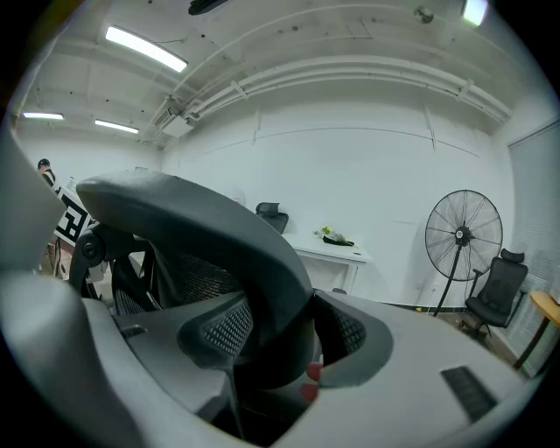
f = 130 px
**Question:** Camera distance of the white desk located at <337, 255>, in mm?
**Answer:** 1043 mm

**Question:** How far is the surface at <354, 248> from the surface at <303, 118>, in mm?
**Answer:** 1946 mm

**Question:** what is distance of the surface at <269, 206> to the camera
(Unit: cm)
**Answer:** 178 cm

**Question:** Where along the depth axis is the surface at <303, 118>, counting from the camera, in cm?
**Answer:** 168 cm

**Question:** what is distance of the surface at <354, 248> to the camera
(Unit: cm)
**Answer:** 129 cm

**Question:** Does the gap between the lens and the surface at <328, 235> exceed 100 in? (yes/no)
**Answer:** no

